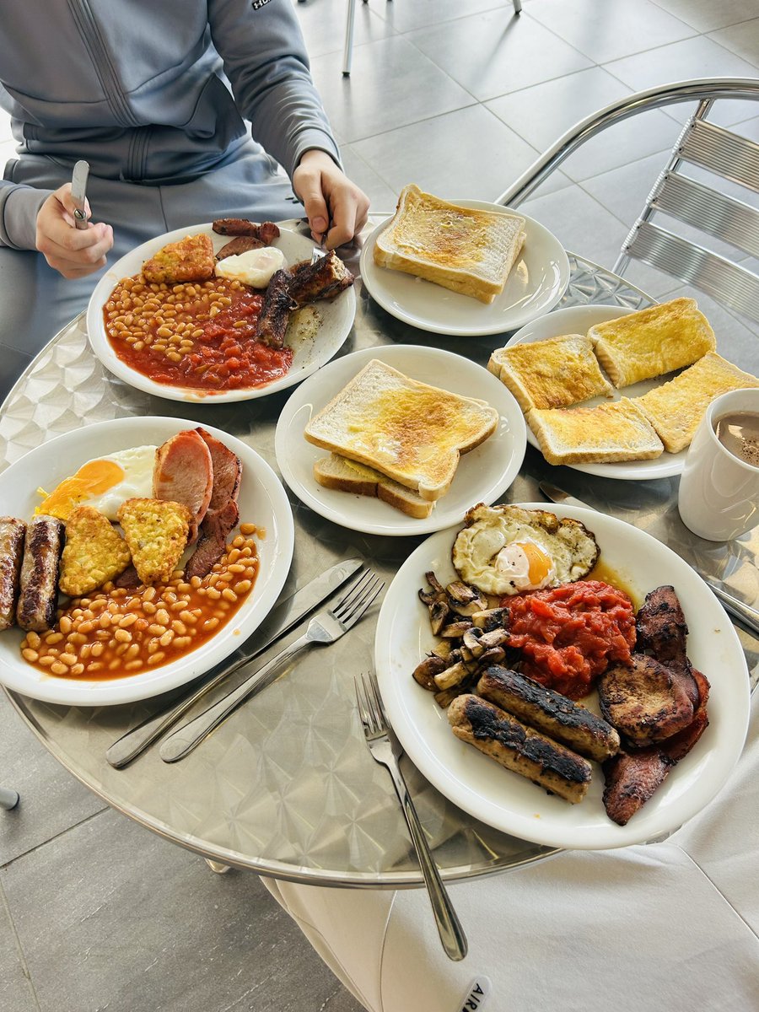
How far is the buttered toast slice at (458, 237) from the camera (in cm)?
79.6
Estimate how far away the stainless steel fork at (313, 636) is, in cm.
52.9
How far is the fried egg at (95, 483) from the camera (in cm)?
59.6
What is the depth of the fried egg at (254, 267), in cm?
76.7
